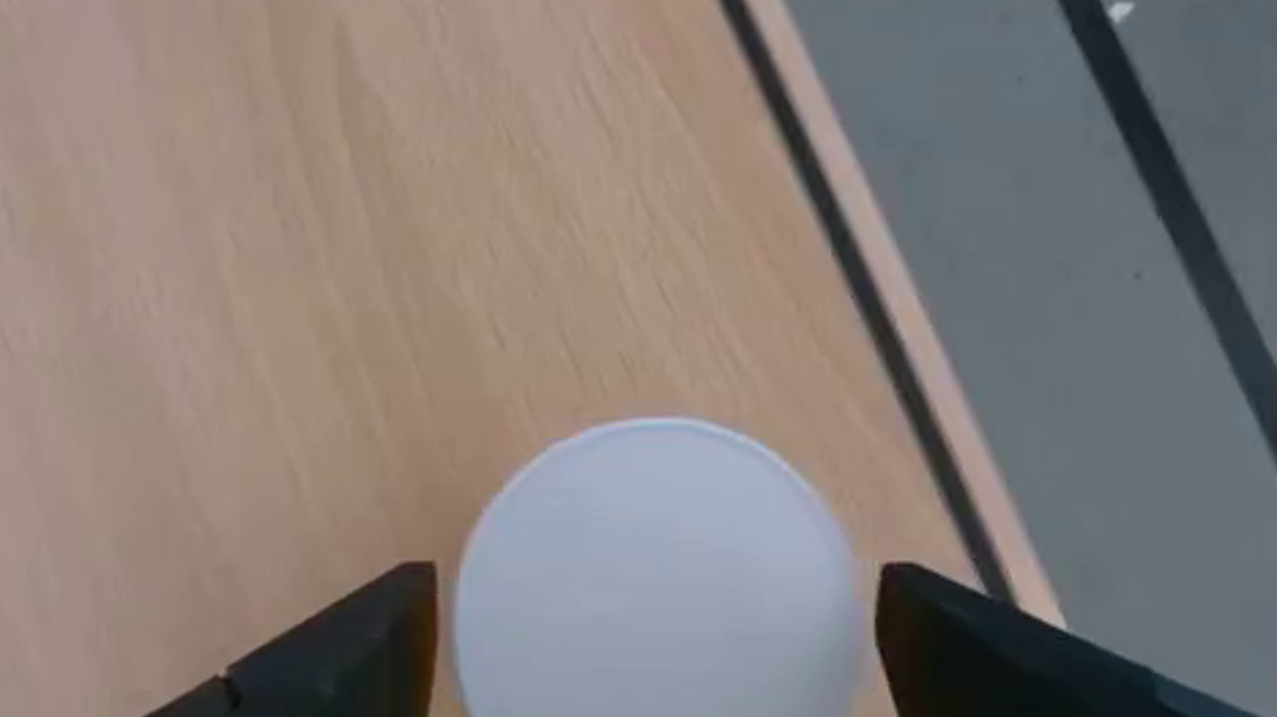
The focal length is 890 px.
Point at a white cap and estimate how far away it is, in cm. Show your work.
Position in the image: (660, 614)
Opposite edges: (457, 666), (855, 594)
Apparent span = √((855 − 457)² + (666 − 594)²) = 404 px
Physical span ≈ 4.4 cm
Depth = focal length × physical span ÷ apparent span = 890 × 4.4 ÷ 404 = 9.7 cm
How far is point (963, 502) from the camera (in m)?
0.178
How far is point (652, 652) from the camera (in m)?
0.093
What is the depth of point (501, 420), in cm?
16.1
